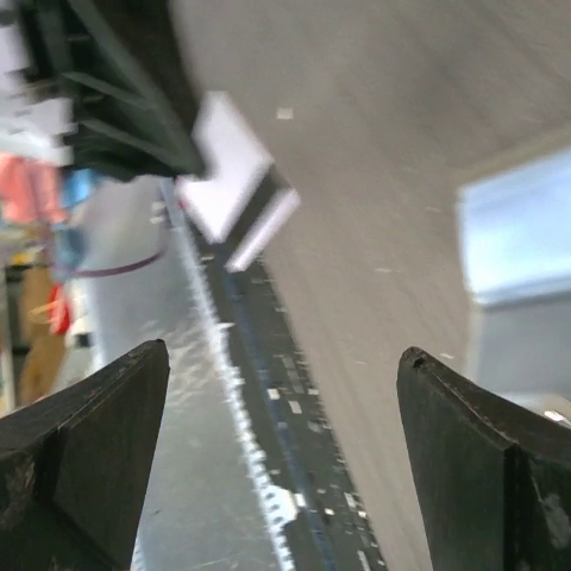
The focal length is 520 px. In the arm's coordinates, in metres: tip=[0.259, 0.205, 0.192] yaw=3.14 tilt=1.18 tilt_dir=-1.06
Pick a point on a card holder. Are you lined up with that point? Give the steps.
Card holder: pixel (566, 274)
Where the gripper would land if lowered straight down: (541, 340)
Gap right in the picture ≈ 0.010 m
Gap up in the picture ≈ 0.033 m
Picture right, in the arm's axes = (cos(yaw), sin(yaw)) = (cos(3.14), sin(3.14)) = (-1.000, 0.002)
Picture up, in the arm's axes = (-sin(yaw), cos(yaw)) = (-0.002, -1.000)
Move = gap right × picture right + gap up × picture up = 0.010 × (-1.000, 0.002) + 0.033 × (-0.002, -1.000) = (-0.010, -0.033) m
Target = tip + move = (0.259, 0.205) + (-0.010, -0.033) = (0.249, 0.172) m
Length of the move = √((-0.010)² + (-0.033)²) = 0.034 m
Lined up (within 0.02 m)? 0.034 ≥ 0.02, so no
